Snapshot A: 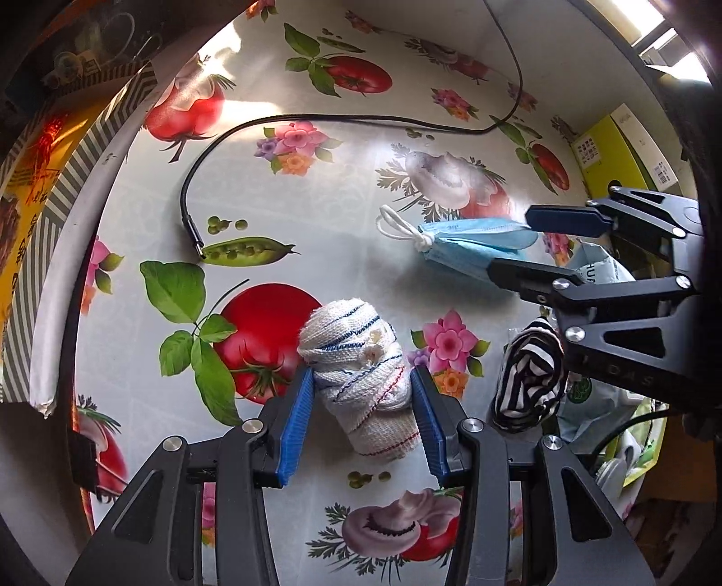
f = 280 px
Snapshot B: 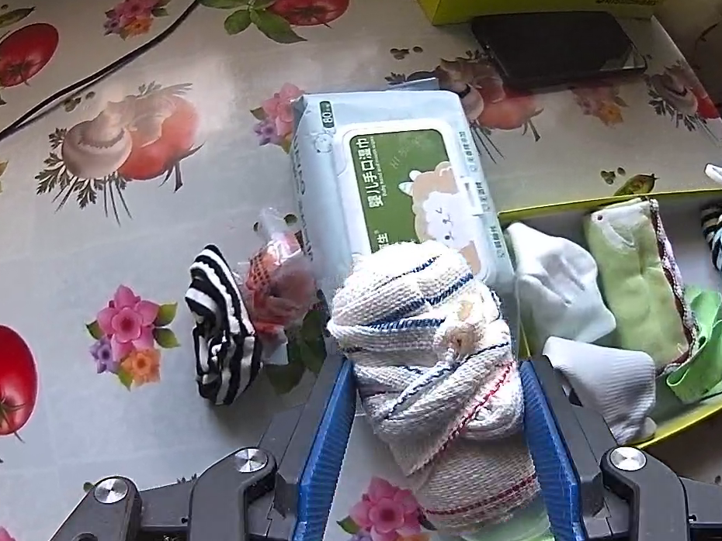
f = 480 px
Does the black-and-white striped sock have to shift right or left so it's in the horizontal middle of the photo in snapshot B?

right

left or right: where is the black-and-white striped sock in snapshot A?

right

